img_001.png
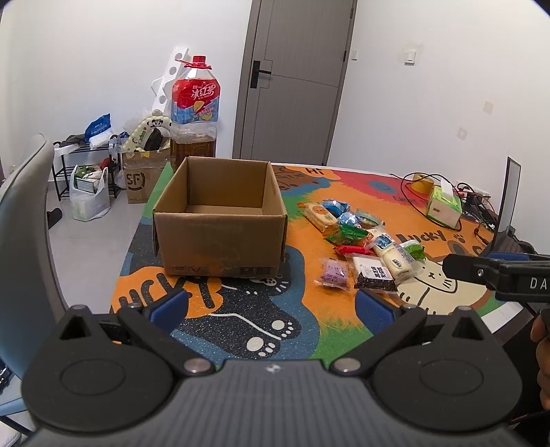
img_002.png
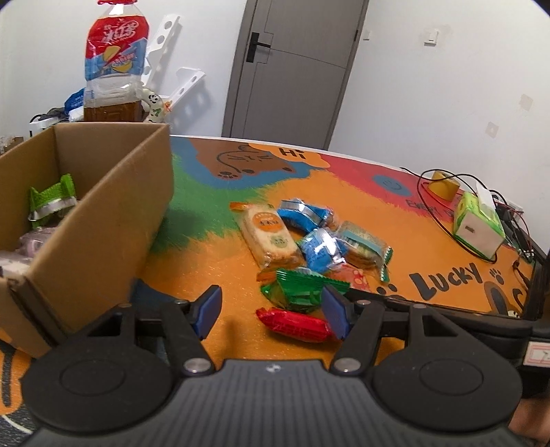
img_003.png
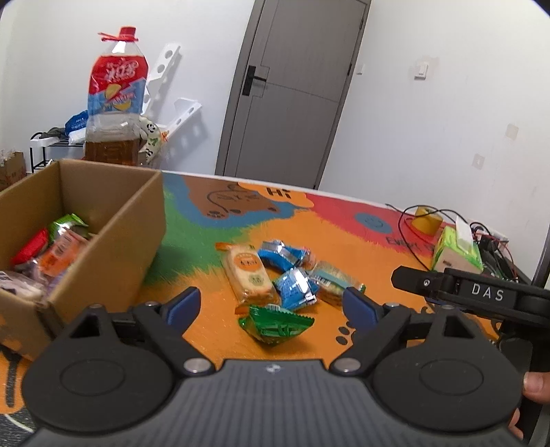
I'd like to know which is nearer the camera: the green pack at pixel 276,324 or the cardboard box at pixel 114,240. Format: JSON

{"answer": "cardboard box"}

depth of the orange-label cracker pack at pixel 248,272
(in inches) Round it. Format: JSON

{"answer_in": 10}

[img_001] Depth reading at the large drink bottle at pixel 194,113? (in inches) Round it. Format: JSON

{"answer_in": 20}

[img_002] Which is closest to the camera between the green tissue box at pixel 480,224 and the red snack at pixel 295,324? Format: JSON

{"answer": "red snack"}

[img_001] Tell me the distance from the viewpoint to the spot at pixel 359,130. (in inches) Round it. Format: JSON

{"answer_in": 69}

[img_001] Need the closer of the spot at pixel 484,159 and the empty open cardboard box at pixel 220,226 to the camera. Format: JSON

{"answer": "empty open cardboard box at pixel 220,226"}

